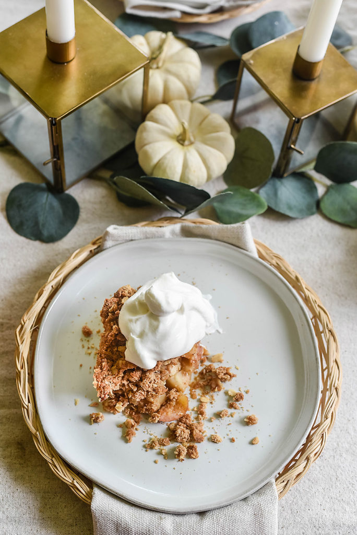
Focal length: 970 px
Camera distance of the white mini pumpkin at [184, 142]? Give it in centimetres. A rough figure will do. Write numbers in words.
One hundred three centimetres.
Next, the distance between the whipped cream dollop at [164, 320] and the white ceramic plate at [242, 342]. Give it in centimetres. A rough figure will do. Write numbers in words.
Twelve centimetres.
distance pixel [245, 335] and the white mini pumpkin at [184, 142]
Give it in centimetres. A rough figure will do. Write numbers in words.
Twenty-two centimetres.
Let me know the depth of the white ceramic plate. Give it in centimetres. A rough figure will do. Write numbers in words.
Ninety-five centimetres.
